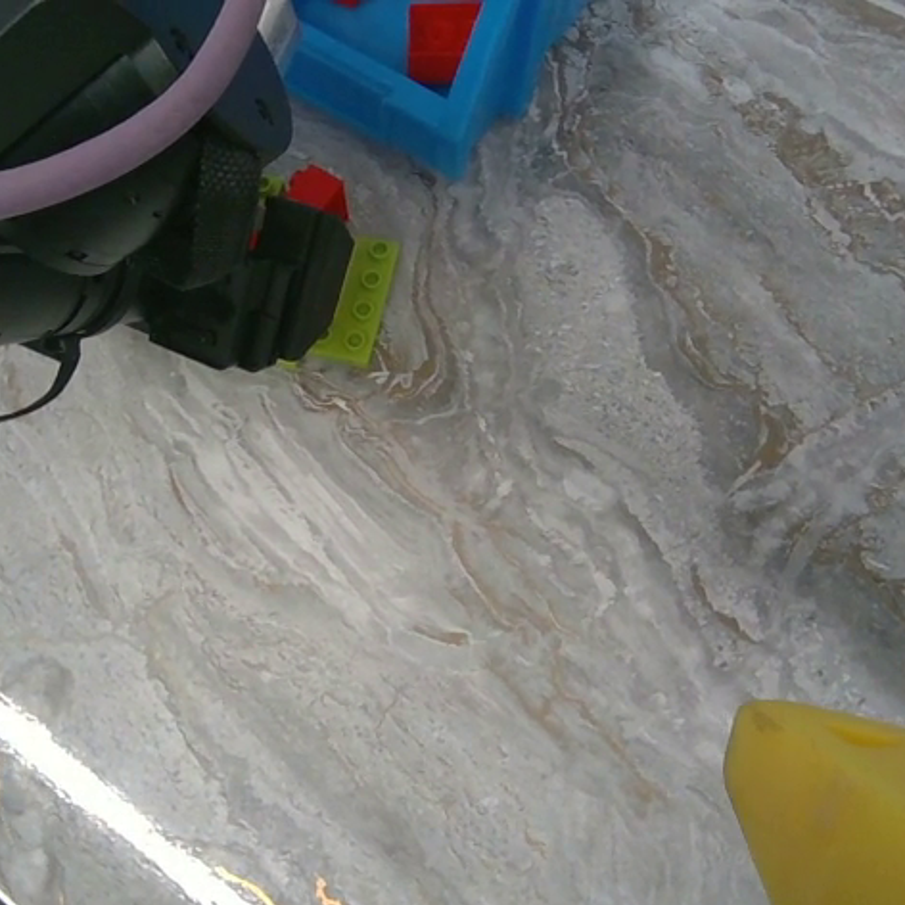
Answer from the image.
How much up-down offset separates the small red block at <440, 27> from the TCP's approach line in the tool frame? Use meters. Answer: up 0.110 m
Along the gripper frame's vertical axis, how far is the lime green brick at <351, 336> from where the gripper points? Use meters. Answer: down 0.025 m
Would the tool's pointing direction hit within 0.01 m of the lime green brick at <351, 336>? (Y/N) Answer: N
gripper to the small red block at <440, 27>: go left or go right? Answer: right
